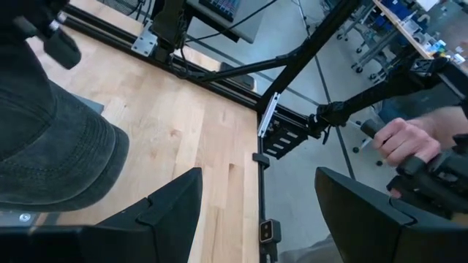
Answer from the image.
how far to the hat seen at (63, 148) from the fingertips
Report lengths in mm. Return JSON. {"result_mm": 243}
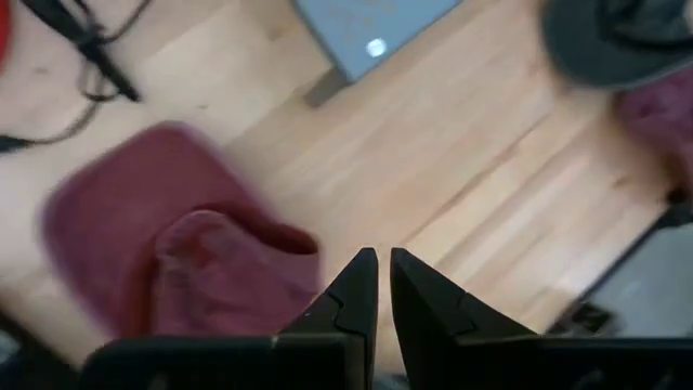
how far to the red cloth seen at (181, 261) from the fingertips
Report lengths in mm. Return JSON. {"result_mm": 236}
